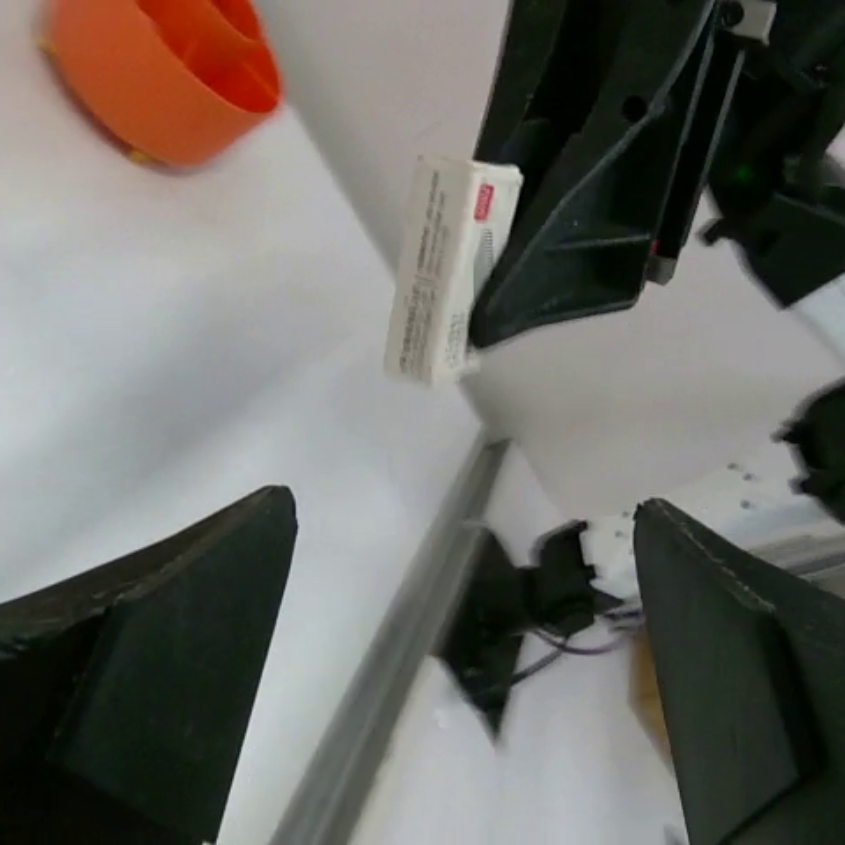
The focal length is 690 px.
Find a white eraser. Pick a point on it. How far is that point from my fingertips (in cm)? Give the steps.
Where the fingertips would meet: at (459, 506), depth ≈ 14.9 cm
White eraser: at (462, 201), depth ≈ 16.2 cm
Forward = object depth - fingertip depth = 16.2 - 14.9 = 1.3 cm
Right of the fingertips ≈ 0.0 cm
Down from the fingertips ≈ -7.0 cm
Total distance = √(forward² + right² + down²) = √(1.3² + 0.0² + (-7.0)²) = 7.1 cm
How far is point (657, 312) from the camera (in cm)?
81.5
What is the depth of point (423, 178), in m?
0.165
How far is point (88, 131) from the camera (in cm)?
47.4
